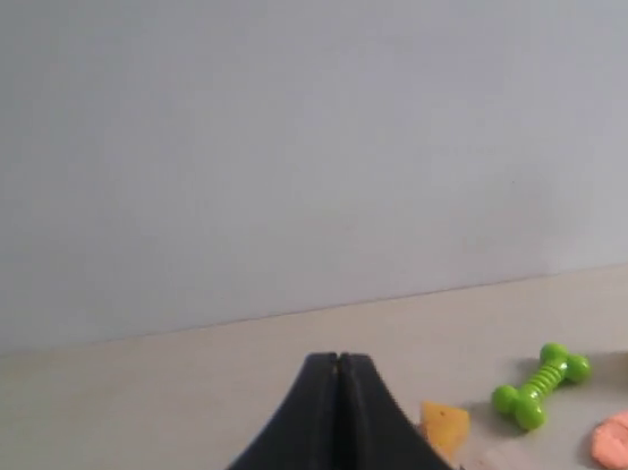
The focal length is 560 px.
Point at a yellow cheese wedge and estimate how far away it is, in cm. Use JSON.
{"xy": [444, 424], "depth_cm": 55.8}
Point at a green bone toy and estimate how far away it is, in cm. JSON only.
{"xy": [519, 402], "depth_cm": 59.5}
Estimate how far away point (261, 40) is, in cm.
60.6
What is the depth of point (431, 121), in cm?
69.6
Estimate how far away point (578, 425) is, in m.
0.596
